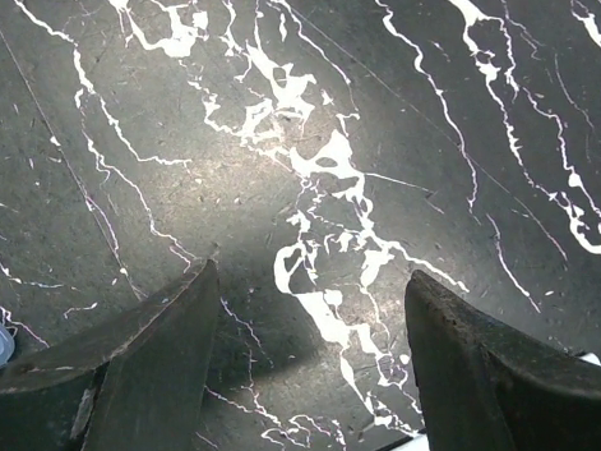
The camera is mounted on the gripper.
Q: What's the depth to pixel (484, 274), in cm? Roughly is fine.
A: 23
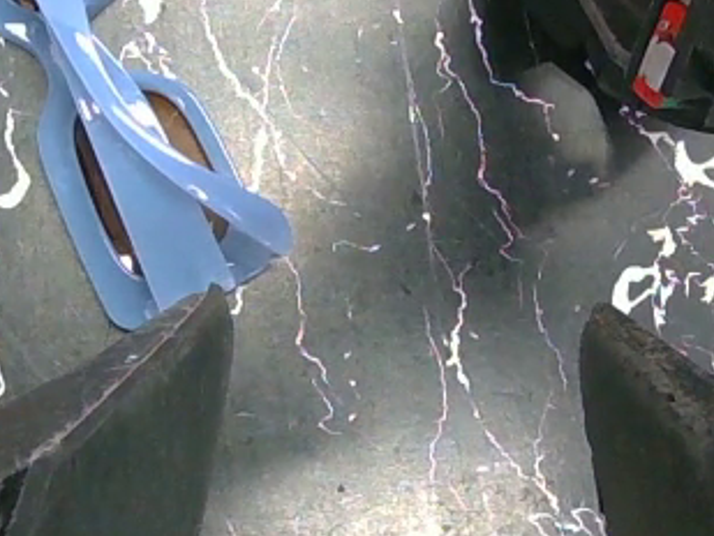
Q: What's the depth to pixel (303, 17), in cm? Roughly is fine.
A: 25
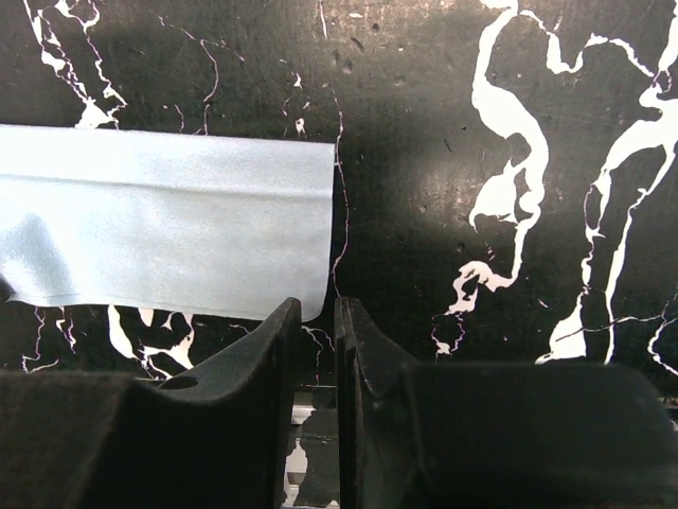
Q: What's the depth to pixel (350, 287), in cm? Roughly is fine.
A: 15
